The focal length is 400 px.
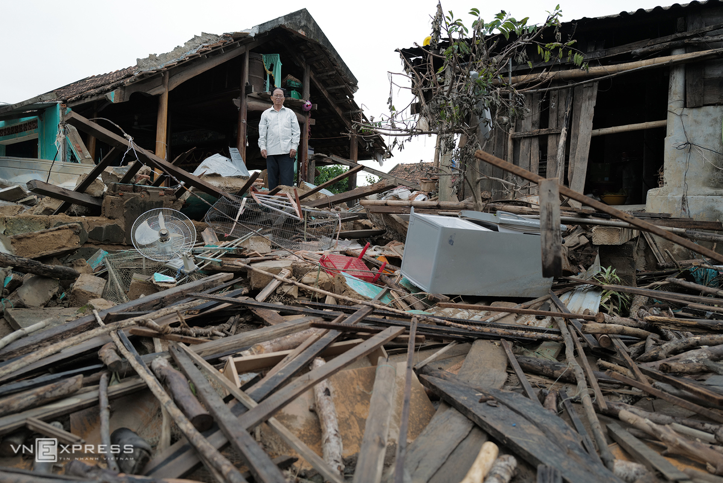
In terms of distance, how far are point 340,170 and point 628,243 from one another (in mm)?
21051

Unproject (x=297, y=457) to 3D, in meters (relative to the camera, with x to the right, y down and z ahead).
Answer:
(-0.32, 1.09, 2.02)

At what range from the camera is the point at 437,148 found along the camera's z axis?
20.2 feet

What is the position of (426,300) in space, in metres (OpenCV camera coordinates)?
(0.78, 0.71, 4.80)

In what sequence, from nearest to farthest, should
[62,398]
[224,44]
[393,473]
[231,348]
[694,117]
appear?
[393,473]
[62,398]
[231,348]
[694,117]
[224,44]

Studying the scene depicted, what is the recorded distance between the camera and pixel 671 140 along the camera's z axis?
6820mm

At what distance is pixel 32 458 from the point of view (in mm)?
2076

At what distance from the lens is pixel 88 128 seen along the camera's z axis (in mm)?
5535

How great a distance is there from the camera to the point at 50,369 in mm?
2682

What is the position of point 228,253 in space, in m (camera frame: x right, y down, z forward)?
(-1.84, 0.17, 5.54)

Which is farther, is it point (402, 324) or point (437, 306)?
point (437, 306)

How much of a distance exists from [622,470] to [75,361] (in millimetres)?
3406

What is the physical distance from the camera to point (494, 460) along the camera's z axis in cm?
205

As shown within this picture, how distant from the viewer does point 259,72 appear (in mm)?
10594

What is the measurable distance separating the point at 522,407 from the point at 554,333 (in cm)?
158

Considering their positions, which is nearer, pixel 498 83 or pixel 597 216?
pixel 597 216

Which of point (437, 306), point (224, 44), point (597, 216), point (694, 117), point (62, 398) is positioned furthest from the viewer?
point (224, 44)

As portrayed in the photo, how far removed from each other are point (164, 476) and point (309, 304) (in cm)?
249

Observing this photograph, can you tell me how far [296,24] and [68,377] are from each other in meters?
10.1

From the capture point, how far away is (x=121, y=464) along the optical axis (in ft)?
6.27

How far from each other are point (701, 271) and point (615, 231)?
152 centimetres

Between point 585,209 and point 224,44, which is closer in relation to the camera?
point 585,209

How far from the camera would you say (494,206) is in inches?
229
